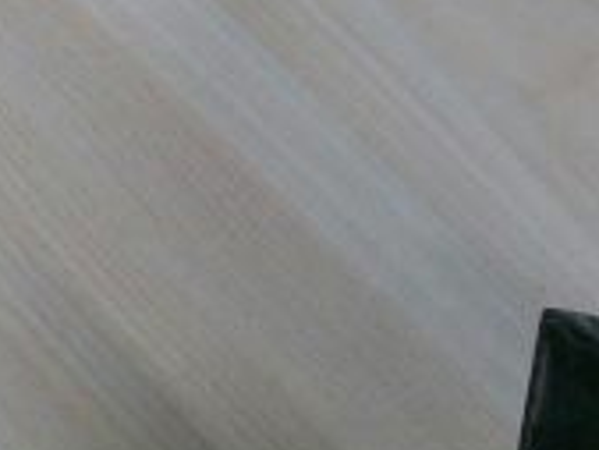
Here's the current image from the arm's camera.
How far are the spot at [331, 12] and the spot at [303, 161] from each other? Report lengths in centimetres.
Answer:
3.4 cm
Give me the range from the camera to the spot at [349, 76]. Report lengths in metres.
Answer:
0.164 m
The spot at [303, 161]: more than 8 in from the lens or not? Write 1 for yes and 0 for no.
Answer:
0
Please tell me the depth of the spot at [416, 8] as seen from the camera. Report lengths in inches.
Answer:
6.7 in
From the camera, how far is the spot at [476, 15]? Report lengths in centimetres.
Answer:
17.3 cm
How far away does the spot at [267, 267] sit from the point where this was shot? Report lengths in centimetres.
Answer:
15.0 cm
